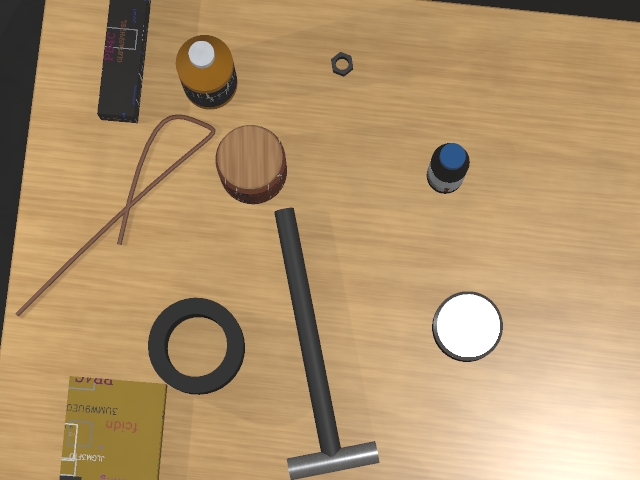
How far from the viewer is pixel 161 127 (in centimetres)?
223.4

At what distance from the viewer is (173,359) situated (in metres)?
2.200

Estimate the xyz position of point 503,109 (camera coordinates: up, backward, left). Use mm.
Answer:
(164, -2239, -231)

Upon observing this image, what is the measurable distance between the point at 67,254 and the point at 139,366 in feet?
0.547

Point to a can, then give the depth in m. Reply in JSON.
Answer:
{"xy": [467, 326], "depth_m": 2.169}

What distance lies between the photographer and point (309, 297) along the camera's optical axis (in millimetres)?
2189

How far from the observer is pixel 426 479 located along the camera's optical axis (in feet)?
7.151

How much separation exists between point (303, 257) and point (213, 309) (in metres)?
0.132

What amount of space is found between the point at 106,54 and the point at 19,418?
0.462 meters

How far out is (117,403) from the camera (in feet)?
7.128

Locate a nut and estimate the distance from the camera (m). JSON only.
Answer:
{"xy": [347, 59], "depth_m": 2.236}

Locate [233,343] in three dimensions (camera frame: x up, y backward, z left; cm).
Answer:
(-12.5, -215.4, 10.5)

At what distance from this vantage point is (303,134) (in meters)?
2.236

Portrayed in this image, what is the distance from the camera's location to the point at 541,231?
2219 millimetres

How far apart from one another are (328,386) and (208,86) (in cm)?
39.3

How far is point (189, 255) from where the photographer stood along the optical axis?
2.216 m
